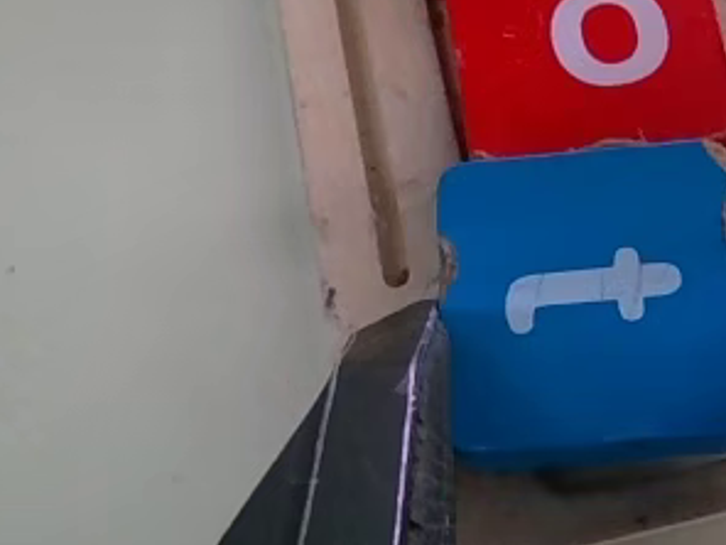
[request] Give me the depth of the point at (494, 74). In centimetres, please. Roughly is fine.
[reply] 11 cm
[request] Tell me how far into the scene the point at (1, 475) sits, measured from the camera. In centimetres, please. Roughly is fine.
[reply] 12 cm
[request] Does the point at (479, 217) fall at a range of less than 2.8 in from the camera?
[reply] no
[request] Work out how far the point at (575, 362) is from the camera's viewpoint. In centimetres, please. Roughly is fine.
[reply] 9 cm
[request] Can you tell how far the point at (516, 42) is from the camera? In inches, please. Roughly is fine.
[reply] 4 in
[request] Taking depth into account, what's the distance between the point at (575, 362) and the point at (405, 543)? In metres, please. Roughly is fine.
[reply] 0.03 m
